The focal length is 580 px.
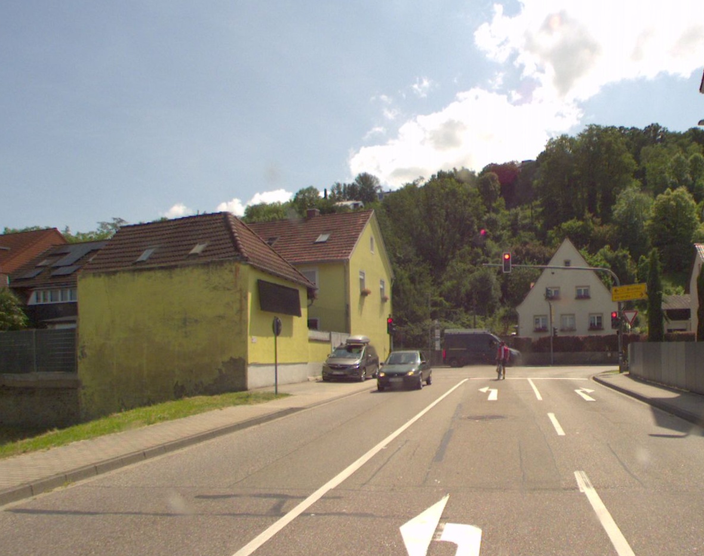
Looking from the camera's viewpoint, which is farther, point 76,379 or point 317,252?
point 317,252

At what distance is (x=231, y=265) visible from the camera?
21.8 m

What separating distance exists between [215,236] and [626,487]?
20288 millimetres

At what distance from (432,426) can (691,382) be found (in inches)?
362

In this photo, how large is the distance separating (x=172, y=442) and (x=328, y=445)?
2.47 metres

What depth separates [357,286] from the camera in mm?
32754

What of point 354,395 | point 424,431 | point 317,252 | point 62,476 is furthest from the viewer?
point 317,252

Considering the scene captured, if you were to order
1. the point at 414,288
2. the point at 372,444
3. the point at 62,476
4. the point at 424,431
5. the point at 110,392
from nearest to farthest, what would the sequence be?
the point at 62,476 < the point at 372,444 < the point at 424,431 < the point at 110,392 < the point at 414,288

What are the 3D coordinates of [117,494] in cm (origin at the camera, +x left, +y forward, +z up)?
(252, 657, -237)

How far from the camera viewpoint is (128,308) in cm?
2405

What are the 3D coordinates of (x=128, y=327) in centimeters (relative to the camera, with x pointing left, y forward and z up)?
(841, 2389, -201)

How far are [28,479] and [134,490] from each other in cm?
131

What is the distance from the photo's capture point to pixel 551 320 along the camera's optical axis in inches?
1851

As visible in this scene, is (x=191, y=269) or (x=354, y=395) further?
(x=191, y=269)

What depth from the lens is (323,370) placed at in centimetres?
2753

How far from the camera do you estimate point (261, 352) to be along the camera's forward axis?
2184cm

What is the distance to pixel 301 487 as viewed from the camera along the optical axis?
648cm

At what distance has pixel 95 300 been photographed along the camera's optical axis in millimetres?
24971

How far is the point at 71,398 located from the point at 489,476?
2301 cm

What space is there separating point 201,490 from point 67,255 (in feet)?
135

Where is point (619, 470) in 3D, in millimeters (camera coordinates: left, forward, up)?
(-3328, 6579, -2347)

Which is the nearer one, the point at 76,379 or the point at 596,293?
the point at 76,379

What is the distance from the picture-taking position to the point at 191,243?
2436 centimetres
